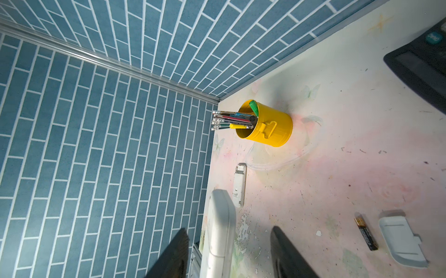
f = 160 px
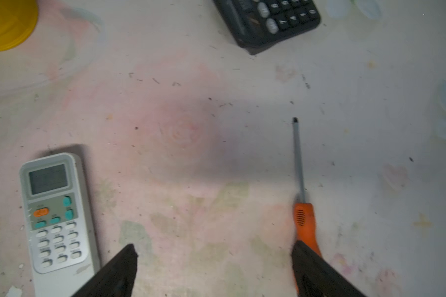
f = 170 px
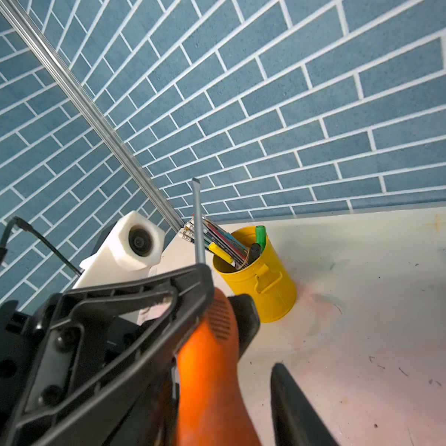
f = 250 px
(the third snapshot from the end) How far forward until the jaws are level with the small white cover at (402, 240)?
7.4 centimeters
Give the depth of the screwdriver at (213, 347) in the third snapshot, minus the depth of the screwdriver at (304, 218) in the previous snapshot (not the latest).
-10.8 centimeters
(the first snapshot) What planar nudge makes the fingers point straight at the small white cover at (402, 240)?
right: 24.4 centimeters and down: 11.9 centimeters
